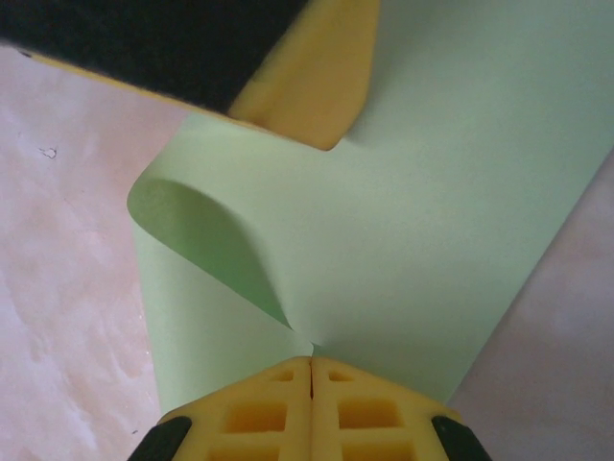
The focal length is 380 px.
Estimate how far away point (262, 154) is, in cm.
10.3
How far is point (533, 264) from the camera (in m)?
0.083
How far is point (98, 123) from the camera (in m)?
0.120
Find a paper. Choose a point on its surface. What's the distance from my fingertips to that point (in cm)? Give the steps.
Where the fingertips would meet: at (309, 377), depth ≈ 9.3 cm
Paper: at (390, 245), depth ≈ 9.2 cm
Ahead = object depth - fingertip depth = 9.2 - 9.3 = -0.1 cm
Right of the fingertips ≈ 2.0 cm
Down from the fingertips ≈ -3.3 cm
Total distance = sqrt(ahead^2 + right^2 + down^2) = sqrt((-0.1)^2 + 2.0^2 + (-3.3)^2) = 3.9 cm
